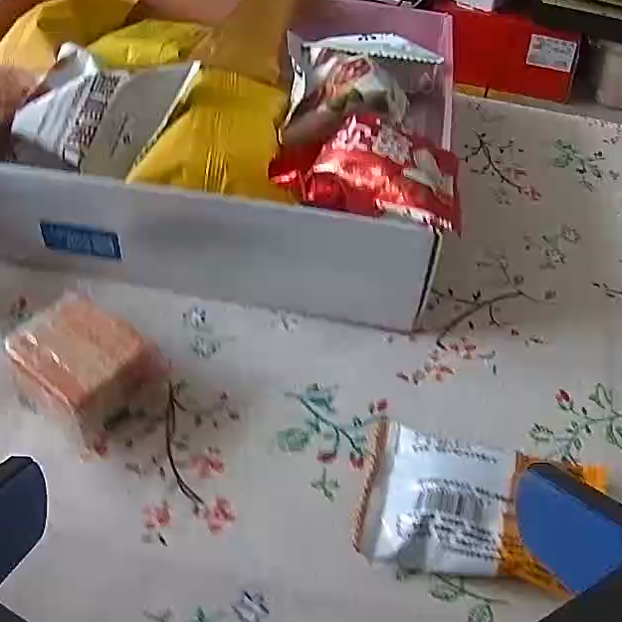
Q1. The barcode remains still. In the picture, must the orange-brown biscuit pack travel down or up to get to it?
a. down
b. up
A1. a

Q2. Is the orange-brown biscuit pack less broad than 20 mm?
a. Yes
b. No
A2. b

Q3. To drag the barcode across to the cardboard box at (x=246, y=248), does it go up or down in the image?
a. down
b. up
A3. b

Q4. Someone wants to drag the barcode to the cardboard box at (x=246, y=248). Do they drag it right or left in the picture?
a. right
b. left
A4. b

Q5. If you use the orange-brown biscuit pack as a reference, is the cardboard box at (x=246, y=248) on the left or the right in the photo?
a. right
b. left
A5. a

